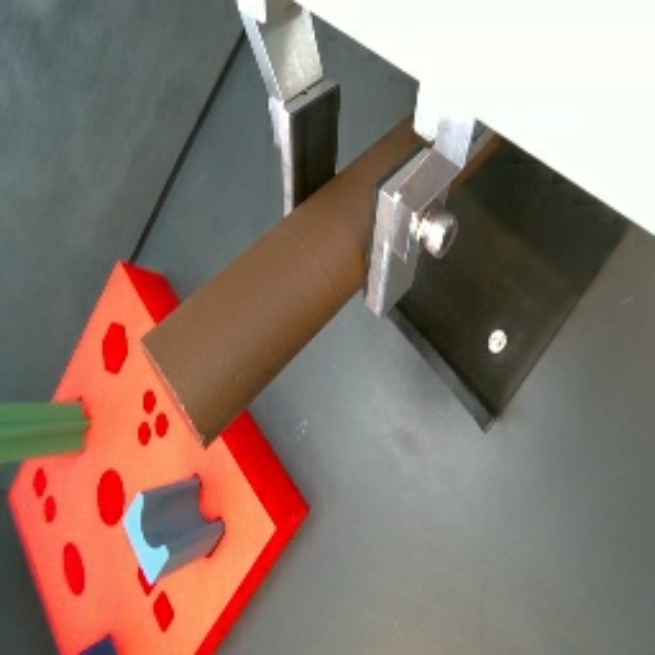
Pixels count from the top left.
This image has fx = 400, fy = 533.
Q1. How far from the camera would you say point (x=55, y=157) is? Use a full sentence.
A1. Point (x=55, y=157) sits 0.369 m from the camera.

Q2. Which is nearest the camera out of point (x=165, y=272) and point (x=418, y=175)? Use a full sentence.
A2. Point (x=165, y=272) and point (x=418, y=175) differ in depth, and the closer of them is point (x=418, y=175).

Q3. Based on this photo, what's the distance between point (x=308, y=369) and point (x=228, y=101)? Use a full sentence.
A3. The vector from point (x=308, y=369) to point (x=228, y=101) has a length of 0.209 m.

